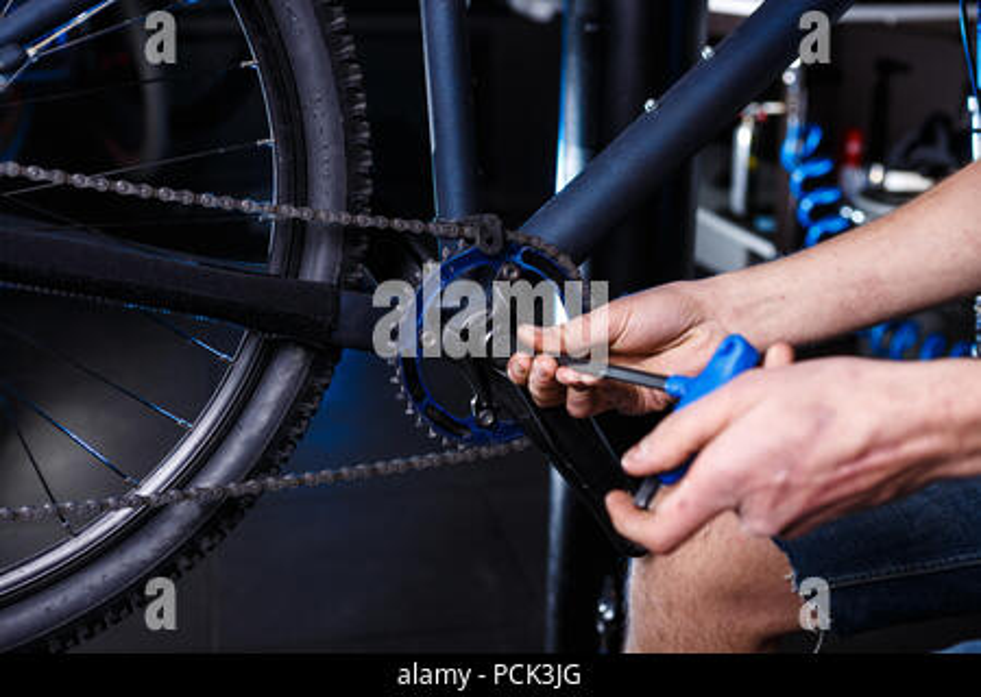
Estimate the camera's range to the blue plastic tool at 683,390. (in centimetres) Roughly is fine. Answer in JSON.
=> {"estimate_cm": 91}
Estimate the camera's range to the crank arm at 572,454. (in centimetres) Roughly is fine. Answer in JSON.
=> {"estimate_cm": 109}
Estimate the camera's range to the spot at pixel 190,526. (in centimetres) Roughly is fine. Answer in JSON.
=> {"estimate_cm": 116}
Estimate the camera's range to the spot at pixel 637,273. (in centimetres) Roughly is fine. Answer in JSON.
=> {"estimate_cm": 128}
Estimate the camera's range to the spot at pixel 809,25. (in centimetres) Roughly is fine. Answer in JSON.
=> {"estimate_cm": 114}
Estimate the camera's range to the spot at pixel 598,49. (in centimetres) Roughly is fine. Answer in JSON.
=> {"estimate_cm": 123}
